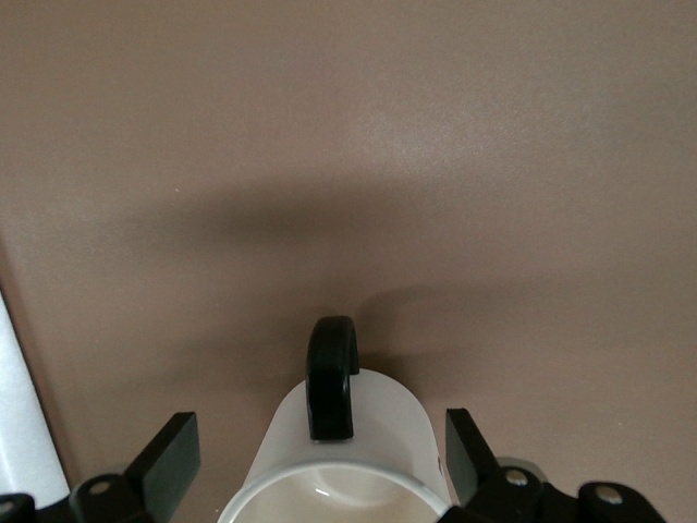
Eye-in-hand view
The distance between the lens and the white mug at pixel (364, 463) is 5.8 inches.
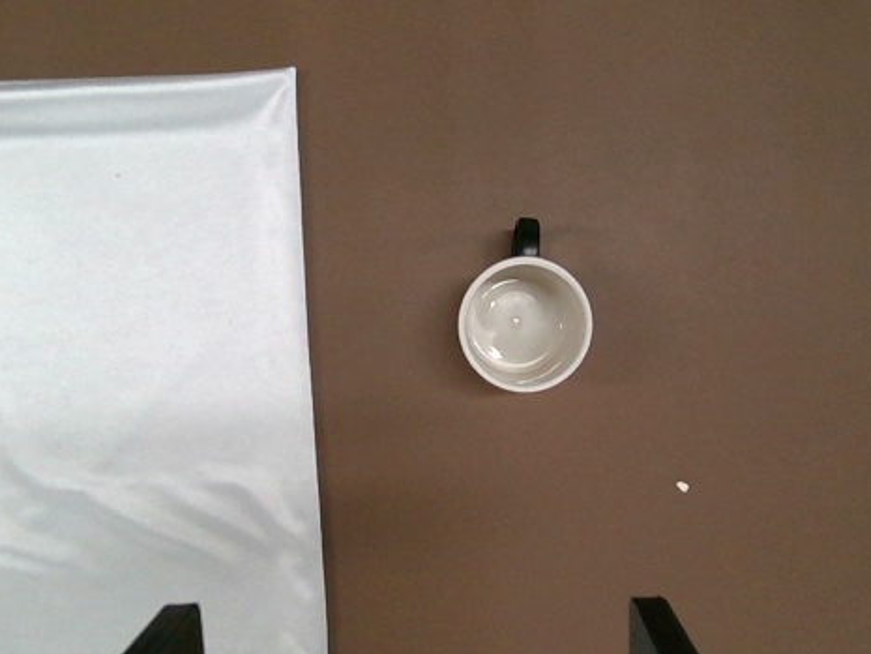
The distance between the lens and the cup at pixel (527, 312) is 23.2 inches.
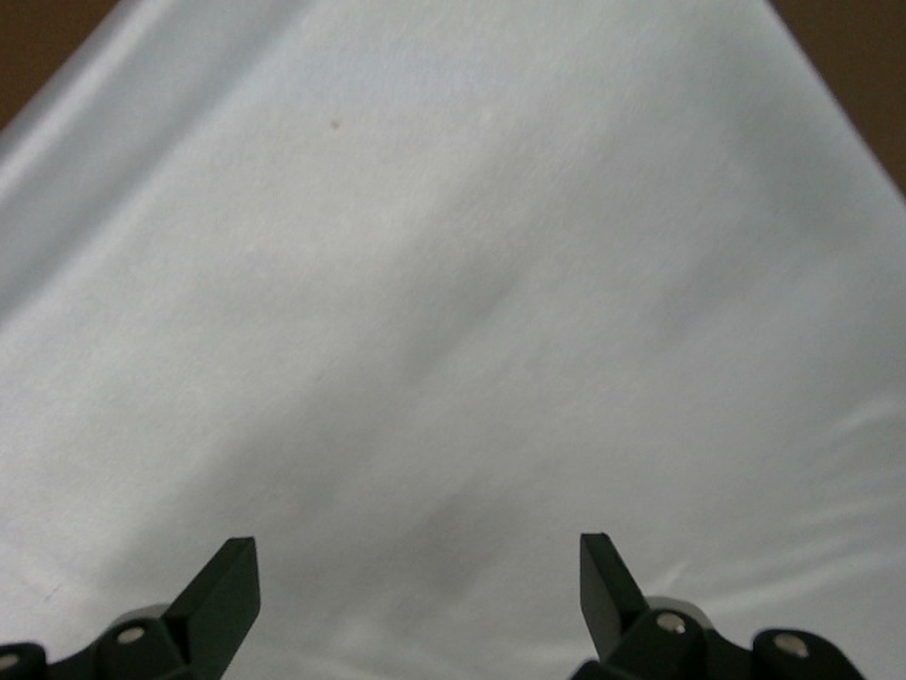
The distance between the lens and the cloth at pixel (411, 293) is 8.9 inches.
